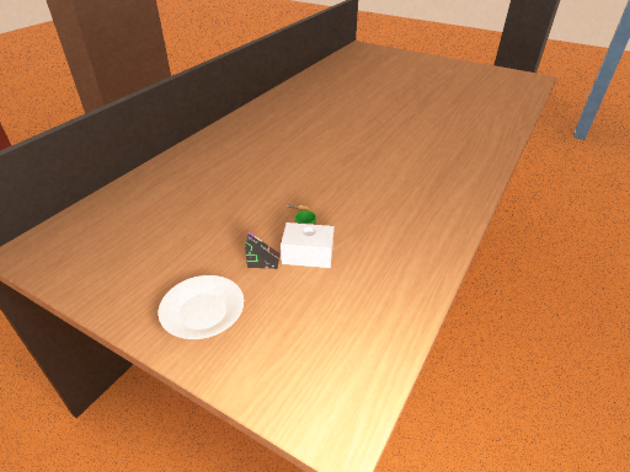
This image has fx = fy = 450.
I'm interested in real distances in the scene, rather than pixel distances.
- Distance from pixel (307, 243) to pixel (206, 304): 9.0 in
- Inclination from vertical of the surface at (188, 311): 90 degrees
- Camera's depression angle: 40 degrees
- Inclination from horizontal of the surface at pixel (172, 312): 27 degrees
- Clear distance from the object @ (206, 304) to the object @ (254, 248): 2.4 in
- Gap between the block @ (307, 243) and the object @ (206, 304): 4.5 in
